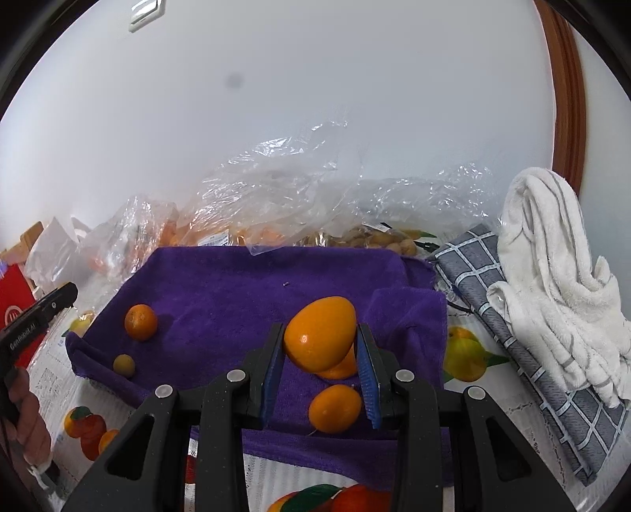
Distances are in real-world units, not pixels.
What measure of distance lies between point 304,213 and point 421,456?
0.917ft

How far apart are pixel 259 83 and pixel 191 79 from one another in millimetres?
124

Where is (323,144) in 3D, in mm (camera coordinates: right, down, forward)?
(4, -151, 268)

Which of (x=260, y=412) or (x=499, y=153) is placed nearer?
(x=260, y=412)

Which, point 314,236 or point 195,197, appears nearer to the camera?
point 314,236

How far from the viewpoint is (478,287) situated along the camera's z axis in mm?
207

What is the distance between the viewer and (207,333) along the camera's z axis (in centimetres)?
22.0

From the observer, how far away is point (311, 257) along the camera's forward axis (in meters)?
0.279

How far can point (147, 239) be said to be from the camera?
314mm

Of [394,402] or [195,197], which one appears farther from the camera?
[195,197]

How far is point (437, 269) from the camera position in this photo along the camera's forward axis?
0.269m

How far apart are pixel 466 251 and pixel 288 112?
1.010 feet

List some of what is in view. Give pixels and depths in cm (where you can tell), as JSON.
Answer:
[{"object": "grey checked cloth", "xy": [513, 331], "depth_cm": 16.1}, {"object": "small brown fruit", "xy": [124, 364], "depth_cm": 16.2}, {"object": "oval orange kumquat", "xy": [320, 333], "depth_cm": 10.2}, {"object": "white towel", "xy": [552, 276]}, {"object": "round tangerine", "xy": [141, 321], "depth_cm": 19.8}]

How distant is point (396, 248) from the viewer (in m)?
0.301

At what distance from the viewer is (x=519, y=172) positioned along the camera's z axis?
0.313 m

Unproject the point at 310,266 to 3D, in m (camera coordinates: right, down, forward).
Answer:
(-0.011, -0.002, 0.280)

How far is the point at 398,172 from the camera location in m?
0.342

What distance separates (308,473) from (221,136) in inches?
16.90
